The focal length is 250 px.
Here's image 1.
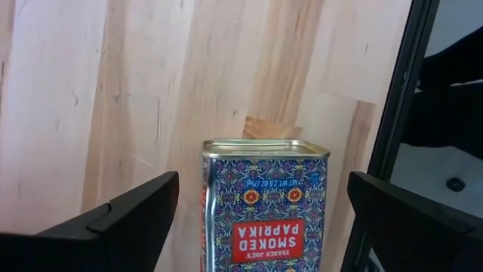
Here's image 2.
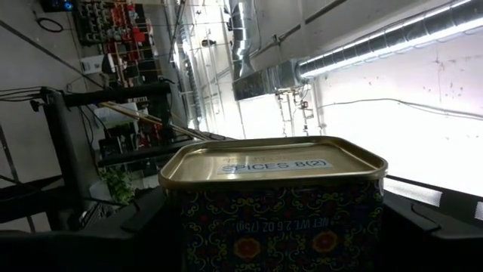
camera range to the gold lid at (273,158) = 8.8 cm
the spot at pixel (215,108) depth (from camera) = 564.8 cm
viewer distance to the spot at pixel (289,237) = 6.9 cm
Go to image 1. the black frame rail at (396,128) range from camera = 17.9 cm
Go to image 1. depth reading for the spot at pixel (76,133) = 14.2 cm
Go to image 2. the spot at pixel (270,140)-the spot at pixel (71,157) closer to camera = The spot at pixel (270,140)
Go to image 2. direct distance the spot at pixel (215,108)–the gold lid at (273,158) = 564.2 cm
